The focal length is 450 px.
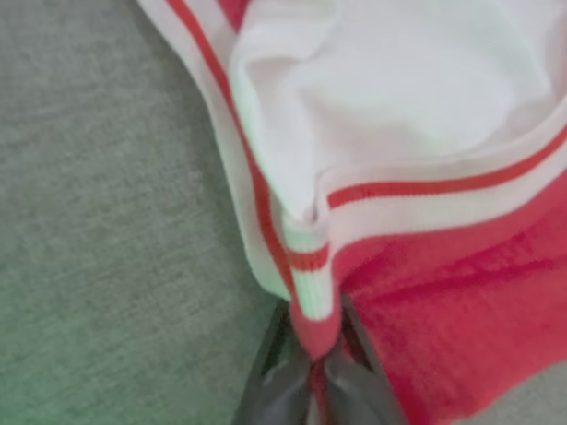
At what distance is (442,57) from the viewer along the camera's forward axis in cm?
11.7

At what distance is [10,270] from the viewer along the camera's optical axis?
9.5 cm

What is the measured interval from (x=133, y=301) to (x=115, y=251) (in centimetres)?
1.1

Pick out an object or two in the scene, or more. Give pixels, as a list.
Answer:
- garment (561, 194)

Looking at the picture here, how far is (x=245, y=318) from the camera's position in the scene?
10.4cm

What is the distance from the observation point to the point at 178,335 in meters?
0.10

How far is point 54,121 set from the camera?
0.333ft

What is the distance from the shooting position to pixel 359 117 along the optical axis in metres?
0.11

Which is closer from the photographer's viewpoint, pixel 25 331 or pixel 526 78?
pixel 25 331

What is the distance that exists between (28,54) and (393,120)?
0.267 ft

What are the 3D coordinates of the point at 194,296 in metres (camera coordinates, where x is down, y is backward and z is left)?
(0.019, -0.102, 0.020)

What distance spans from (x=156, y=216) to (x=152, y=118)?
0.073ft

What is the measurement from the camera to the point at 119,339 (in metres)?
0.10

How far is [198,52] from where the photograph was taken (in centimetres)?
10.4

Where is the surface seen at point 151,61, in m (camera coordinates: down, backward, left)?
(-0.035, -0.108, 0.030)
